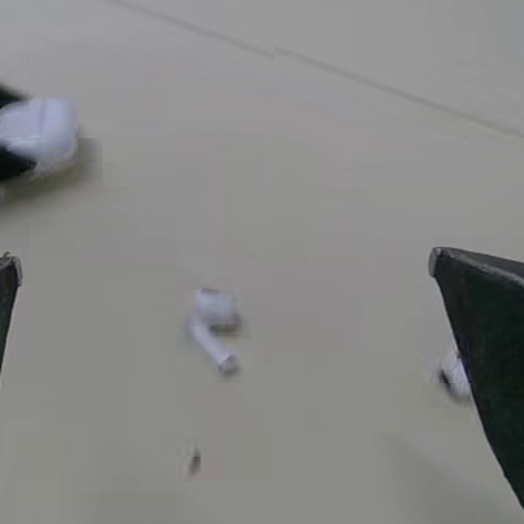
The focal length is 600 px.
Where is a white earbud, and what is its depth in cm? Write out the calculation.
Position in the image: (215, 311)
Opposite edges: (212, 358), (214, 290)
Size in the image = sqrt((214 - 212)^2 + (358 - 290)^2) = 68 px
True size ≈ 2.4 cm
Depth = focal length * true size / size in the image = 600 * 2.4 / 68 = 21.2 cm
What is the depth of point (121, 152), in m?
0.31
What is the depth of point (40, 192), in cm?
28.9
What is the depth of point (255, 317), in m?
0.21
